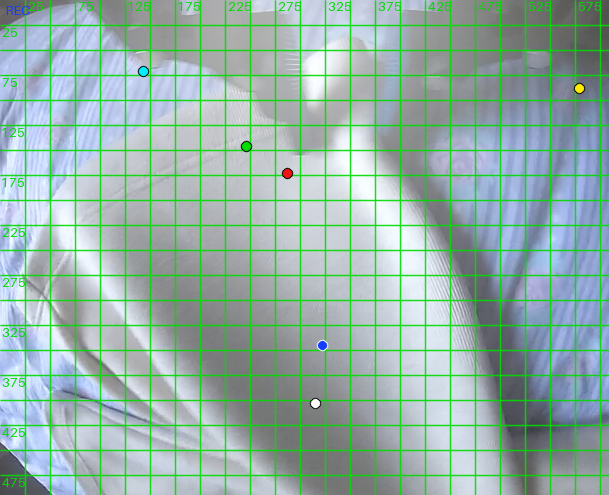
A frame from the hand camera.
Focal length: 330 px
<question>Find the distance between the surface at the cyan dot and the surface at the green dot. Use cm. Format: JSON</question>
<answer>{"value_cm": 7.1}</answer>
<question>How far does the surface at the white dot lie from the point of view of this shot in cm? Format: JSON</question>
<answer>{"value_cm": 11.6}</answer>
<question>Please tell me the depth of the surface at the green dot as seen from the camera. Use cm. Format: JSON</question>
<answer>{"value_cm": 11.0}</answer>
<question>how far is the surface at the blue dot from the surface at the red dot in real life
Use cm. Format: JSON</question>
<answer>{"value_cm": 6.3}</answer>
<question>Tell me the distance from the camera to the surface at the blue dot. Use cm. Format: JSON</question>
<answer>{"value_cm": 11.7}</answer>
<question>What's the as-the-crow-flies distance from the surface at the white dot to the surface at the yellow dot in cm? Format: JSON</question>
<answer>{"value_cm": 17.4}</answer>
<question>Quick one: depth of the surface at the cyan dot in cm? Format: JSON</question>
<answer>{"value_cm": 12.2}</answer>
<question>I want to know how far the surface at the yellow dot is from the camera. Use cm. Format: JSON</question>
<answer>{"value_cm": 9.3}</answer>
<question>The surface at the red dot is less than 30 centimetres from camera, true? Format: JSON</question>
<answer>{"value": true}</answer>
